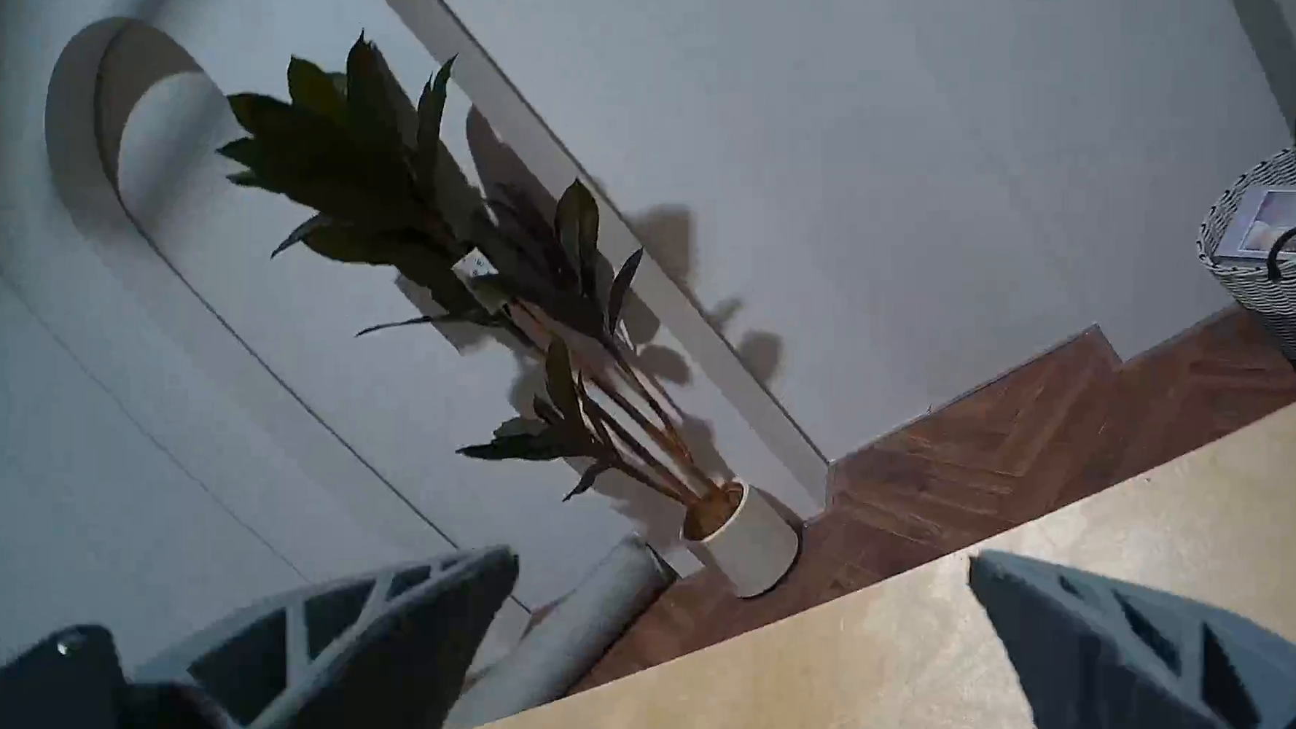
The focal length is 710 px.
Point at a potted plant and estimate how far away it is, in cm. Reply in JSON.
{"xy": [347, 148], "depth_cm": 126.4}
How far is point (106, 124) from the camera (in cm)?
180.5
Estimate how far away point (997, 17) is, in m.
1.244
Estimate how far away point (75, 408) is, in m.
1.934
